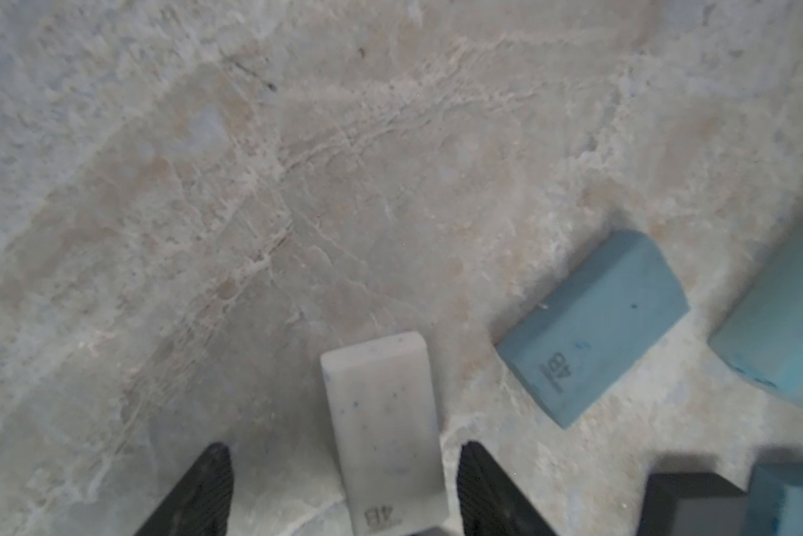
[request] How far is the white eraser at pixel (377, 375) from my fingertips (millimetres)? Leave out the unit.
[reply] 22
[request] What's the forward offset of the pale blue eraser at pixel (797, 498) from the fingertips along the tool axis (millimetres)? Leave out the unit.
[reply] 7
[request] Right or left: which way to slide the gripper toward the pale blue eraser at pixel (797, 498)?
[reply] right
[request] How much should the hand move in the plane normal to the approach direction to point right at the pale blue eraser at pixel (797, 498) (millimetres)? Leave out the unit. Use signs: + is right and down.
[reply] [130, 28]
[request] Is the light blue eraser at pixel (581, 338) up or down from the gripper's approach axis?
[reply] up
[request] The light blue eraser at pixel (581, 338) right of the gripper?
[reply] Yes
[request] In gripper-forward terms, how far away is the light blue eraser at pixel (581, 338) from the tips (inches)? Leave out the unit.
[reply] 0.5
